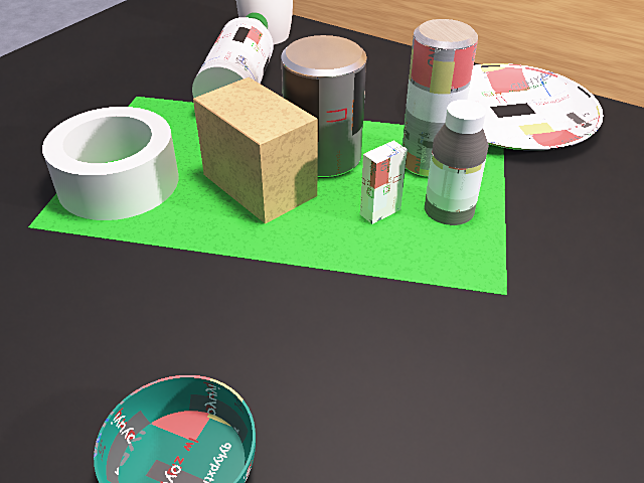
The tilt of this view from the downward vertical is 48°.
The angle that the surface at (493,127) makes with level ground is 0°.
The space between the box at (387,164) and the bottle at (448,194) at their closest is 2 cm.
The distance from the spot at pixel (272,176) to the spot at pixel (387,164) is 9 cm.
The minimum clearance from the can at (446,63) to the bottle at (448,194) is 2 cm.
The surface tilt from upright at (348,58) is 89°.
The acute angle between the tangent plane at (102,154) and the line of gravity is 0°.
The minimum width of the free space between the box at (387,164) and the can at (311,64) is 5 cm.
